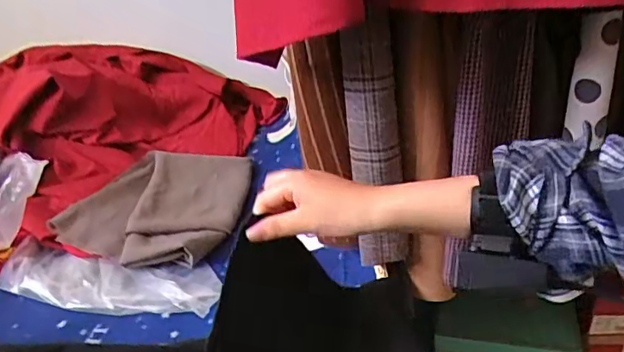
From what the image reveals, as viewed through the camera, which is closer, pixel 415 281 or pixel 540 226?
pixel 540 226

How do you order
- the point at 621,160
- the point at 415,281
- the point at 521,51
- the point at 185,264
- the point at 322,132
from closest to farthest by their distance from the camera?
the point at 621,160 < the point at 521,51 < the point at 322,132 < the point at 415,281 < the point at 185,264

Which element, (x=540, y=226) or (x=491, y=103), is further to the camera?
(x=491, y=103)

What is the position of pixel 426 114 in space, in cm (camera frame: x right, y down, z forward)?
(13.3, -7.2, 61.6)

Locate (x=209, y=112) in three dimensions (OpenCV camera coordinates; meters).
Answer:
(-0.212, -0.131, 1.099)

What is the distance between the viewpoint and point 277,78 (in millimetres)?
1124

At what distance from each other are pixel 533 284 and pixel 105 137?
2.650 ft

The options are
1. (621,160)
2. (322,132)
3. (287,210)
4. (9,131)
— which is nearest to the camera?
(621,160)

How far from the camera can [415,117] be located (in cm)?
62.0

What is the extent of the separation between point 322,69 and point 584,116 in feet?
0.962

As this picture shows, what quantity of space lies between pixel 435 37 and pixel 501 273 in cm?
22.4

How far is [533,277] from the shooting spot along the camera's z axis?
16.21 inches

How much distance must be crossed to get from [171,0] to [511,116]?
27.88 inches

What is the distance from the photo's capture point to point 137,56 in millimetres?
1076

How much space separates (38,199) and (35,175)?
8.5 cm

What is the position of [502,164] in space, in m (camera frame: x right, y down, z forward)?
(0.146, -0.009, 0.407)

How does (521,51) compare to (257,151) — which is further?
(257,151)

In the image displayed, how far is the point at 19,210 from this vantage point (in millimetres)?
798

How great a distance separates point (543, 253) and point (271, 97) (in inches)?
32.51

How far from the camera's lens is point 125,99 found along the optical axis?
3.455 feet

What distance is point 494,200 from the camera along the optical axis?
0.403 meters

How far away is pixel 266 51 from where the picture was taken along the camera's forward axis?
0.468m

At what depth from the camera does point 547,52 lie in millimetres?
569
